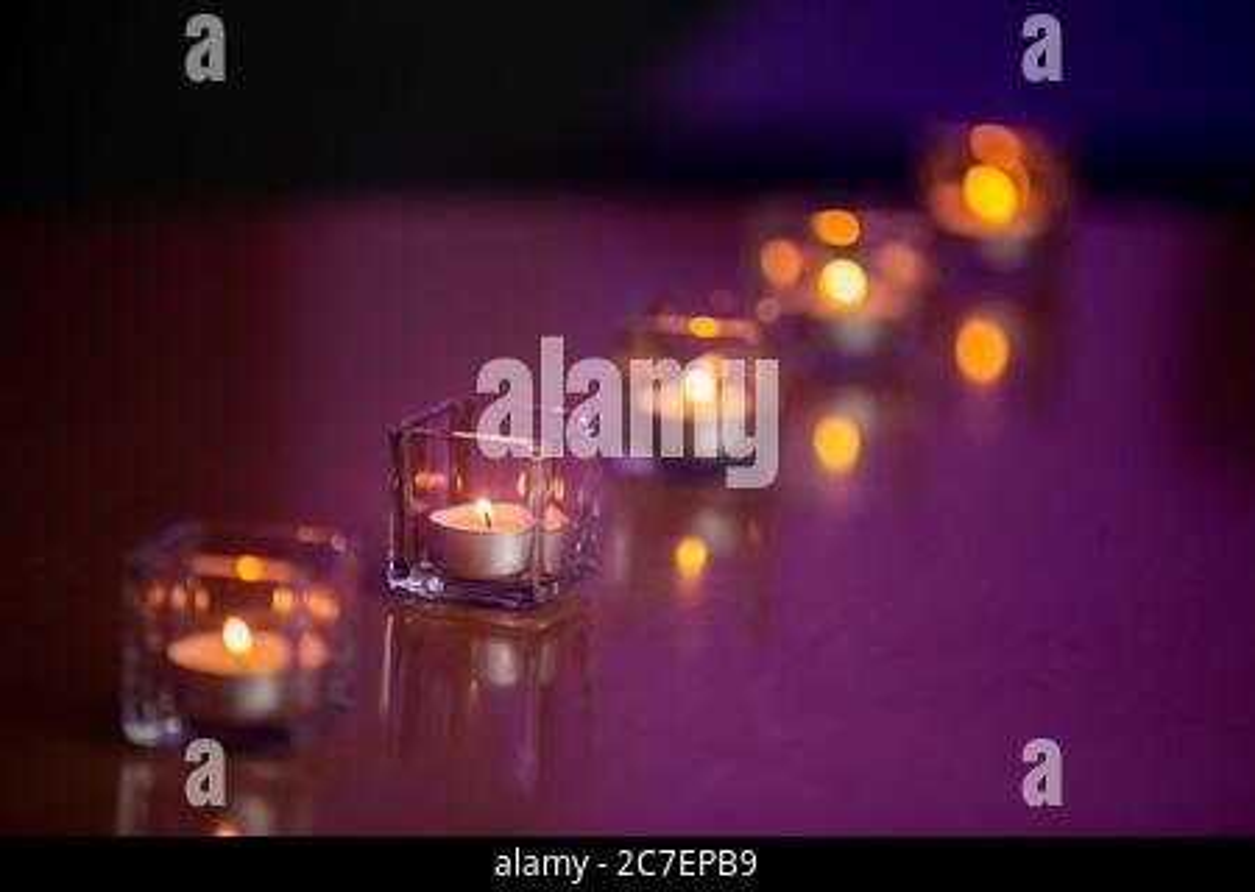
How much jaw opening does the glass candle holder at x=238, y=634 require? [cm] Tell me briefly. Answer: Around 6.1cm, I'd say.
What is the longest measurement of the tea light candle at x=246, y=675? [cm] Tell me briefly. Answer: 3.5cm, roughly.
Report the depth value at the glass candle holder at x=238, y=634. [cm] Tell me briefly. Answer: Roughly 81.0cm from the viewpoint.
